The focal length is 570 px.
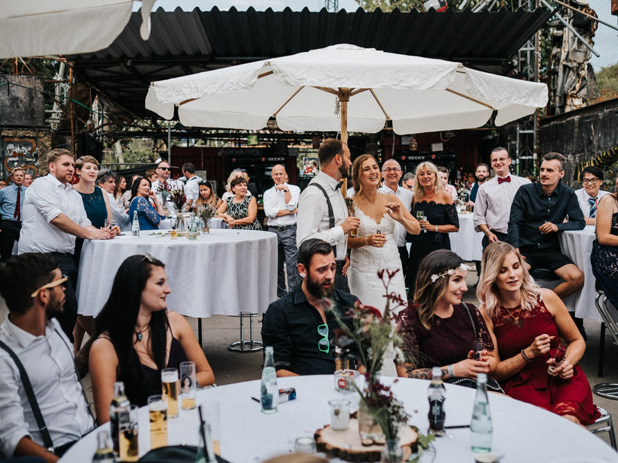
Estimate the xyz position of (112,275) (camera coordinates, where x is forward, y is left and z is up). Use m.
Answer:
(5.02, 1.73, -0.39)

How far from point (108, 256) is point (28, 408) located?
284 centimetres

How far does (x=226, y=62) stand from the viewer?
38.2 ft

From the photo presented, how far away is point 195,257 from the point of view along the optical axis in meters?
4.95

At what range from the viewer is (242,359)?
5678 millimetres

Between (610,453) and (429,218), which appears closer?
(610,453)

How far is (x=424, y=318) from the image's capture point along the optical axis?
10.6ft

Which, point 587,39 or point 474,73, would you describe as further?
point 587,39

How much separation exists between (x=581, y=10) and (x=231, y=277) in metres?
11.9

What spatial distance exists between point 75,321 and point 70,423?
2.43 meters

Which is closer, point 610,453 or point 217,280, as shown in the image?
point 610,453

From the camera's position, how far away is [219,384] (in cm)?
490

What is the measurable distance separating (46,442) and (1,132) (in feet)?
49.1

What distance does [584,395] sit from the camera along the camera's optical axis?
296 cm

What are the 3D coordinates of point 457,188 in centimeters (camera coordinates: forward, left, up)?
(1372, -358, 104)

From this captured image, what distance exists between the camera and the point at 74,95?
13.2 metres

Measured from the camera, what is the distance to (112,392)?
2.46 m

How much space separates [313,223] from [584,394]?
2153 millimetres

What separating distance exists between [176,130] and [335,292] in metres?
18.6

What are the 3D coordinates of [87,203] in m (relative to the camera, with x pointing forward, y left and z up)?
(5.59, 2.17, 0.28)

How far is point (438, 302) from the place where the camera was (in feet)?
10.6

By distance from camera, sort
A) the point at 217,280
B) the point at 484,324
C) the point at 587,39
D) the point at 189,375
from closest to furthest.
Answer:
the point at 189,375, the point at 484,324, the point at 217,280, the point at 587,39

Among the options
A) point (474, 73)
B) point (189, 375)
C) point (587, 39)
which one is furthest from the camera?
point (587, 39)
